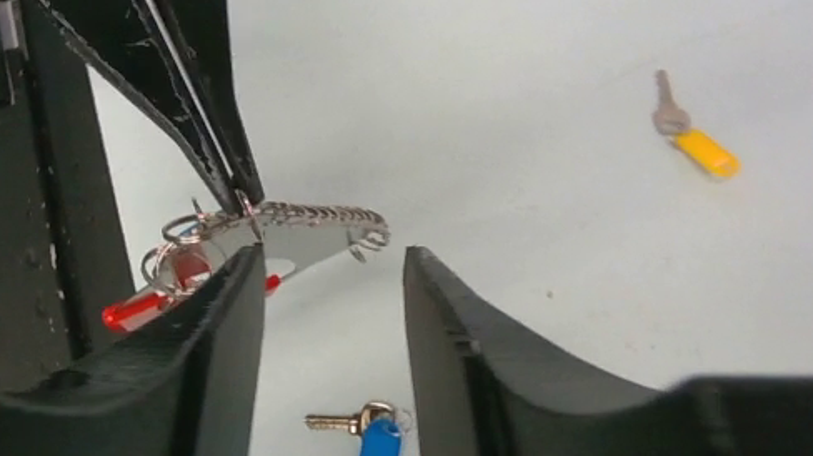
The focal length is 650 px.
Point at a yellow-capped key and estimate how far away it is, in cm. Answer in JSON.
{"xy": [695, 145], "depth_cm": 44.8}
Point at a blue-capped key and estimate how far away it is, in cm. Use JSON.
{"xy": [382, 441], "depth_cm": 36.8}
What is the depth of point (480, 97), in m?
0.46
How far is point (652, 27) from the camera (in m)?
0.49
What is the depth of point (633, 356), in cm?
40.3
